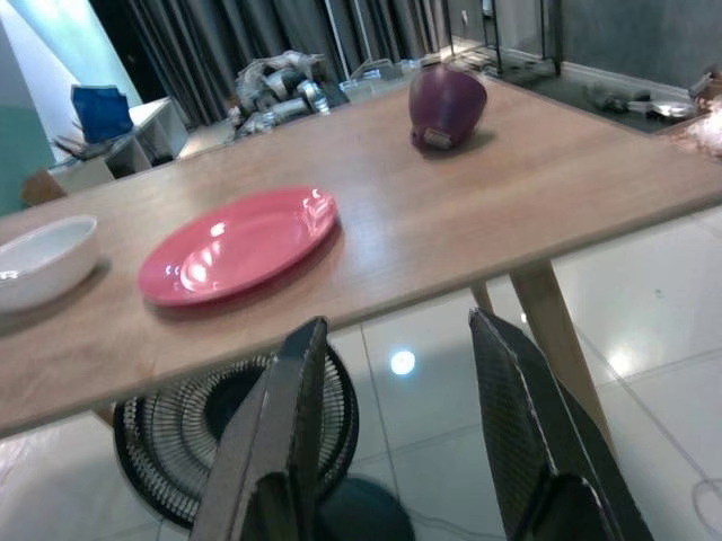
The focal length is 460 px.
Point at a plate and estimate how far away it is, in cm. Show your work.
Location: (238, 242)
Edges: (139, 288), (335, 207)
Size in the image = sqrt((335 - 139)**2 + (288 - 207)**2) = 212 px
Physical size ~ 20.4 cm
Depth = focal length * physical size / size in the image = 460 * 20.4 / 212 = 44.3 cm
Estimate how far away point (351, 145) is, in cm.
65.2
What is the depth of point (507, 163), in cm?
45.5
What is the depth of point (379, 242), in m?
0.40
